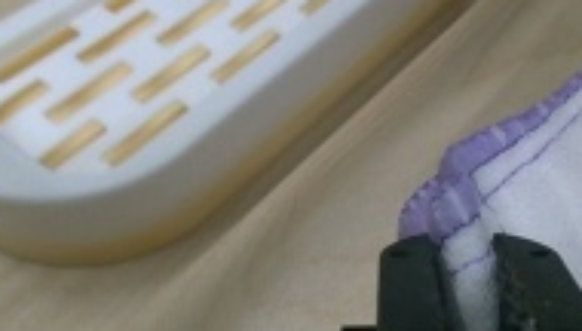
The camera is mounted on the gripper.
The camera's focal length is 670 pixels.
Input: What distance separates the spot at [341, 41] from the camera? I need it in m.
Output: 0.160 m
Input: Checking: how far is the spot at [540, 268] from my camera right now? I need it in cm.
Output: 8.8 cm
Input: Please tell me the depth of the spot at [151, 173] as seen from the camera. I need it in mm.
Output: 131 mm
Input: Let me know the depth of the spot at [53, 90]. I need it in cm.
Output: 16.1 cm
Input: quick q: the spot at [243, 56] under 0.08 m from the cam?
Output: No
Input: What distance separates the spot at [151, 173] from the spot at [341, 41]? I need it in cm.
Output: 5.6 cm
